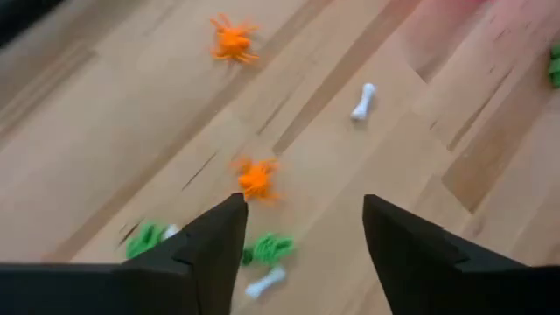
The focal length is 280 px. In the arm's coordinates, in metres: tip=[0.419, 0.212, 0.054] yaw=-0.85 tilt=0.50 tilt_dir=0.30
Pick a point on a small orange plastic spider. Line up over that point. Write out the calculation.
Small orange plastic spider: at (256, 178)
Where the gripper would land: (276, 202)
Gap right in the image: about -0.012 m
Gap up in the image: about 0.013 m
Image right, in the arm's axes = (cos(yaw), sin(yaw)) = (cos(-0.85), sin(-0.85)) = (0.660, -0.751)
Image up, in the arm's axes = (-sin(yaw), cos(yaw)) = (0.751, 0.660)
Move = gap right * image right + gap up * image up = -0.012 * (0.660, -0.751) + 0.013 * (0.751, 0.660) = (0.002, 0.018) m
Goal = tip + move = (0.419, 0.212) + (0.002, 0.018) = (0.421, 0.230) m
Distance to move = sqrt(0.002^2 + 0.018^2) = 0.018 m
Lined up before moving (within 0.02 m)? 0.018 < 0.02, so yes
